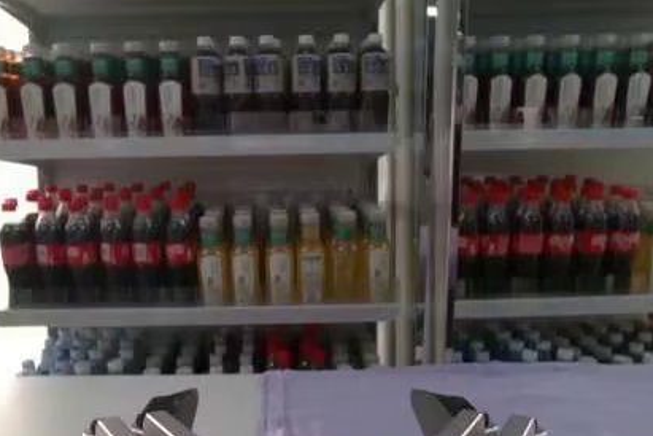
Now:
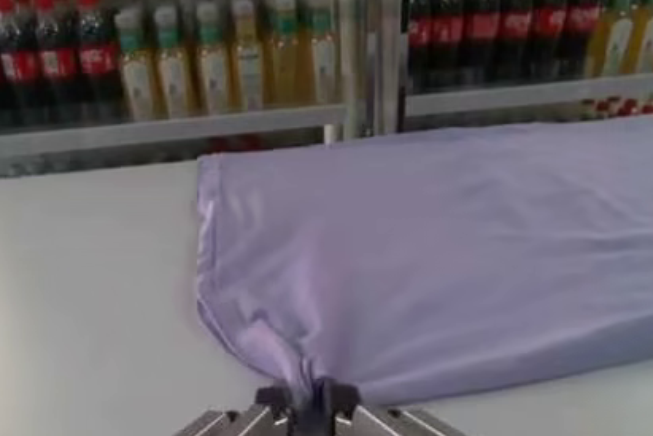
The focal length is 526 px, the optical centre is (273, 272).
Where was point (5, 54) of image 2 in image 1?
[105, 243]
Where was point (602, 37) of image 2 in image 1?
[646, 258]
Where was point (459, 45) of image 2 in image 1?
[507, 258]
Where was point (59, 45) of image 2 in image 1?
[150, 238]
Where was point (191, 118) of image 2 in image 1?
[255, 306]
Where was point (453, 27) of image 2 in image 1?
[500, 243]
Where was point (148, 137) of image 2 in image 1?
[214, 320]
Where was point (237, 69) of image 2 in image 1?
[300, 267]
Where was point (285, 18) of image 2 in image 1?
[346, 228]
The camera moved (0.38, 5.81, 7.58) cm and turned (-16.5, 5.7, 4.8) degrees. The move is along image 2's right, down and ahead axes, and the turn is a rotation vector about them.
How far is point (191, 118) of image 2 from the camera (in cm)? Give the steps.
Match in image 1: (255, 306)
Lens distortion: small
Corrected for the turn = (255, 306) rotated by (16.5, -5.7, -4.8) degrees = (197, 156)
Shift in y = 156 - 118 = 38 px
Pixels from centre = 156 - 272 = -116 px
Depth = (focal length * move down - pixels from centre * move ahead) / shift = (526 * 5.81 - (-116) * 7.58) / 38 = (3056.06 - (-879.28)) / 38 = 3935.34 / 38 = 103.6 cm
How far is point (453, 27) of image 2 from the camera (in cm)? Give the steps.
Match in image 1: (500, 243)
Lens distortion: small
Corrected for the turn = (500, 243) rotated by (16.5, -5.7, -4.8) degrees = (443, 71)
Shift in y = 71 - 27 = 44 px
Pixels from centre = 71 - 272 = -201 px
Depth = (focal length * move down - pixels from centre * move ahead) / shift = (526 * 5.81 - (-201) * 7.58) / 44 = (3056.06 - (-1523.58)) / 44 = 4579.64 / 44 = 104.1 cm
